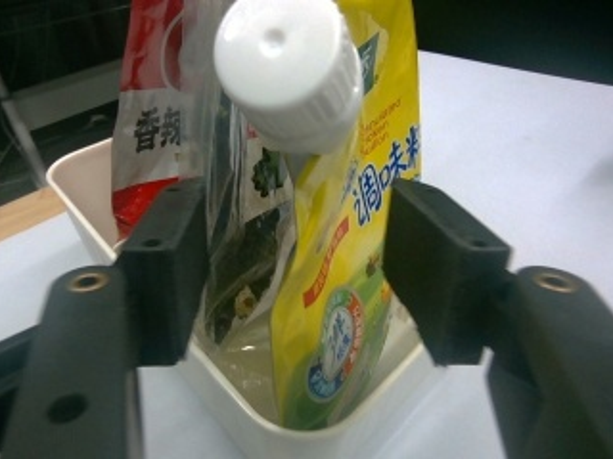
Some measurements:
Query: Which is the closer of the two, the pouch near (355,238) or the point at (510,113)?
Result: the pouch near (355,238)
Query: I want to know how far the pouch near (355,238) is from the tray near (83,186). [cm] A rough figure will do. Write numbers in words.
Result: twenty centimetres
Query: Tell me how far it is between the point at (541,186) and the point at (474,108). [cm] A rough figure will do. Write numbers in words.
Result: seventeen centimetres
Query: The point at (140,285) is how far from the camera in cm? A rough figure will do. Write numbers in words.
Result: eight centimetres
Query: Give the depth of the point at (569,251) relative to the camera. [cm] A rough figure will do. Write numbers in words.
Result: thirty-two centimetres
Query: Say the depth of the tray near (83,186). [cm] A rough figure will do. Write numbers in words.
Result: twenty-seven centimetres
